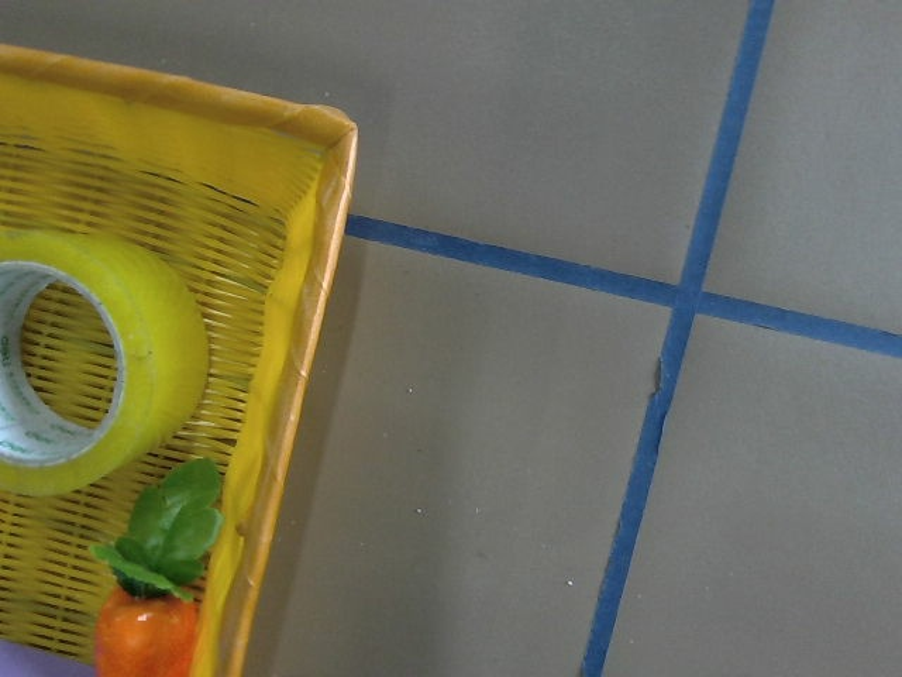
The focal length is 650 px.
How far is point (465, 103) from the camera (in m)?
0.296
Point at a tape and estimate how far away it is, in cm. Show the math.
Position in the image: (51, 454)
Edges: (104, 236), (104, 474)
Size in the image = 474 - 236 = 238 px
Physical size ≈ 10.1 cm
Depth = focal length * physical size / size in the image = 650 * 10.1 / 238 = 27.6 cm
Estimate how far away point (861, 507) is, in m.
0.292
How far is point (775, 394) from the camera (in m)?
0.292
